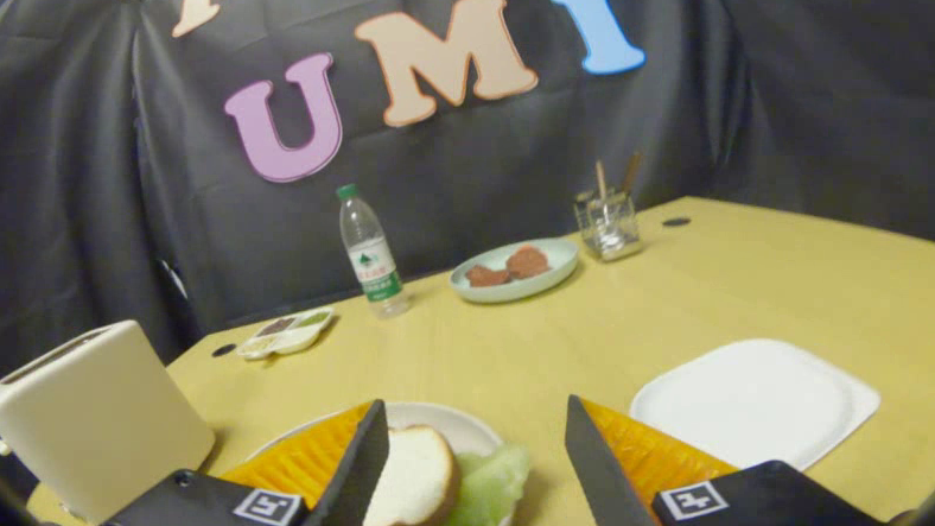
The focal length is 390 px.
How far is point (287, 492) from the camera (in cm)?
7.5
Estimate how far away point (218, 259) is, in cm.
88.3
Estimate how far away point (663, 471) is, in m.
0.085
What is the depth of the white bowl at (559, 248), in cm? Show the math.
Real size ≈ 20.8 cm
Edge pixels: (452, 287), (577, 256)
Apparent size = sqrt((577 - 452)^2 + (287 - 256)^2) = 129 px
Depth = focal length * real size / apparent size = 390 * 20.8 / 129 = 62.9 cm
